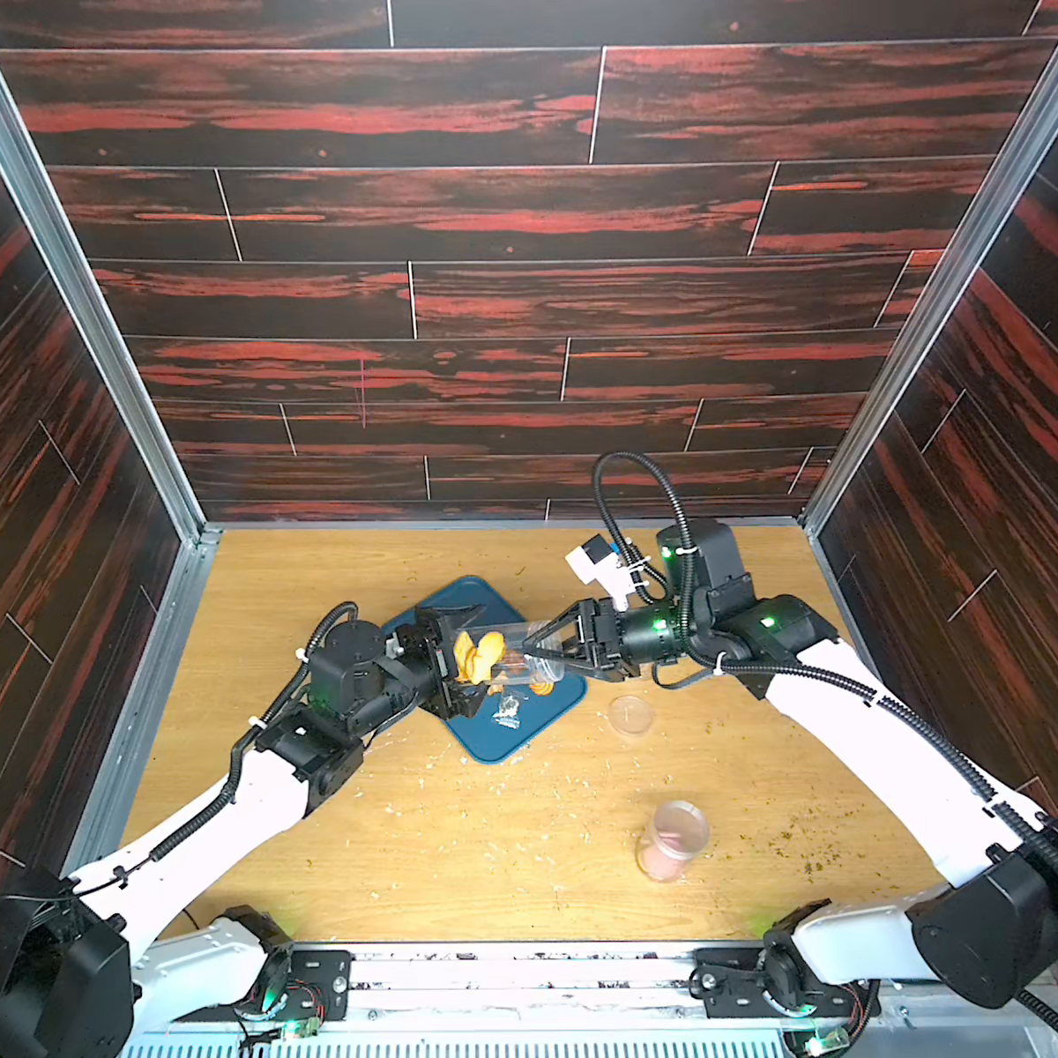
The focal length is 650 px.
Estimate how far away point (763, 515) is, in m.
1.244
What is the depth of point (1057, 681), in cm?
73.5
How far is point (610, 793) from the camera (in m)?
0.904
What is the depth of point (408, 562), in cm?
117.2
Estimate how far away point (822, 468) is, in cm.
116.5
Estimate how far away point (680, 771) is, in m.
0.917
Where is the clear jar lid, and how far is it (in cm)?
(630, 714), 97.3 cm
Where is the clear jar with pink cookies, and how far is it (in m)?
(679, 831), 0.825 m
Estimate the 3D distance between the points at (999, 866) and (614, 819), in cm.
52.1
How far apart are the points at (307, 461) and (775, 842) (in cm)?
93.2
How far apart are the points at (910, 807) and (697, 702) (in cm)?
53.3
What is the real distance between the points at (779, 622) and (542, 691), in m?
0.492
